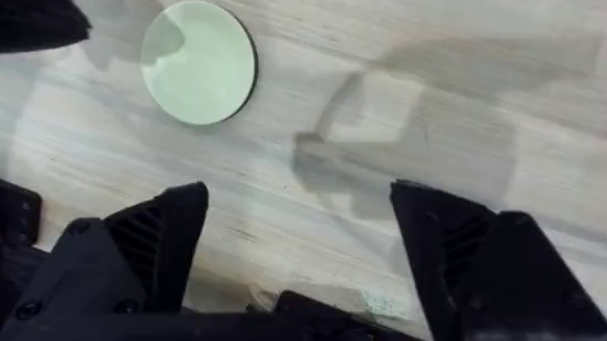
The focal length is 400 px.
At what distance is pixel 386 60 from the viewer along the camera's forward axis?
0.355m

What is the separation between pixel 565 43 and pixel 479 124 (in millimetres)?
91

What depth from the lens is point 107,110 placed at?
0.417 meters

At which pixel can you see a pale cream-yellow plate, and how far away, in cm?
(201, 60), 38.2 cm

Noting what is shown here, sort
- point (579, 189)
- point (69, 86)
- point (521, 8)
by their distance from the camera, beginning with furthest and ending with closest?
point (69, 86), point (579, 189), point (521, 8)

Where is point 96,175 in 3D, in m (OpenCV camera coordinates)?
(-0.229, 0.006, 0.439)

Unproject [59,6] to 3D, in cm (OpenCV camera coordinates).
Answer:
(-15.9, -10.8, 25.8)

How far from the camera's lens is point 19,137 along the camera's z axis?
445mm

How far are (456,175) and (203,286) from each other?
29.2 centimetres

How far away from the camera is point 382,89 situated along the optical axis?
36.2 centimetres

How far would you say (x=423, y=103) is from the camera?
359mm

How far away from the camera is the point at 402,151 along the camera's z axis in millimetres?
373

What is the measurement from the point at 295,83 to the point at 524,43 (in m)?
0.196

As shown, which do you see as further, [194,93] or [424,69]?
[194,93]

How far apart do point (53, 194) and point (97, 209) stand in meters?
0.056

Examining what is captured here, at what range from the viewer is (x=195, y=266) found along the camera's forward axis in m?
0.444

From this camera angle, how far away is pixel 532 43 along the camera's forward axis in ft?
1.089

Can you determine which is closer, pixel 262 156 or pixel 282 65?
pixel 282 65
